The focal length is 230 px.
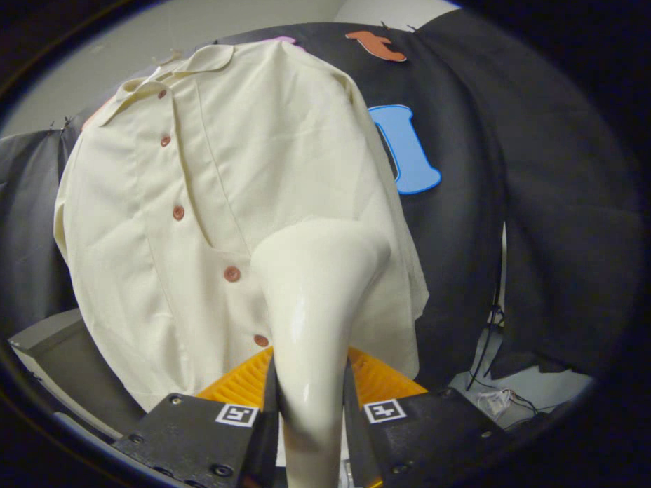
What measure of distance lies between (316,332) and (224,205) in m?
0.14

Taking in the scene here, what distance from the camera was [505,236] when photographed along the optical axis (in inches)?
23.64

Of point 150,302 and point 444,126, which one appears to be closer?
point 150,302

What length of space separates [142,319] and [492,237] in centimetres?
82.9

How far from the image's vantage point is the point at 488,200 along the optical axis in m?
0.55

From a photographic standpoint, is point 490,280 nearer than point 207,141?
No

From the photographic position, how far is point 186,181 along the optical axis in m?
0.17

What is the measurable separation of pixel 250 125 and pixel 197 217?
0.373 ft

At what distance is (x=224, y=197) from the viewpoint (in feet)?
0.59

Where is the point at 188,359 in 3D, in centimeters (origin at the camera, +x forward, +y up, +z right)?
(17.0, -13.0, -13.4)

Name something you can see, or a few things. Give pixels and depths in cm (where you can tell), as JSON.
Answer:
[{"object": "black cloth wall", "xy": [525, 202]}, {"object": "cream short-sleeved shirt", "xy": [209, 202], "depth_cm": 17.7}, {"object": "glossy cream garment steamer", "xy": [314, 300]}]

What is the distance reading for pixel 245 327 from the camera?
6.98 inches

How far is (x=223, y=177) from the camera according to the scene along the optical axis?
0.18 meters

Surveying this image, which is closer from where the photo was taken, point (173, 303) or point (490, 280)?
point (173, 303)

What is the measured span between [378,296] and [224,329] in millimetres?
136

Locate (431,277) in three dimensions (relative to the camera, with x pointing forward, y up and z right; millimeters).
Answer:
(577, -101, 290)

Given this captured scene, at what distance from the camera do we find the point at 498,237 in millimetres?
590

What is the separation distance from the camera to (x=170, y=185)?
0.17 meters
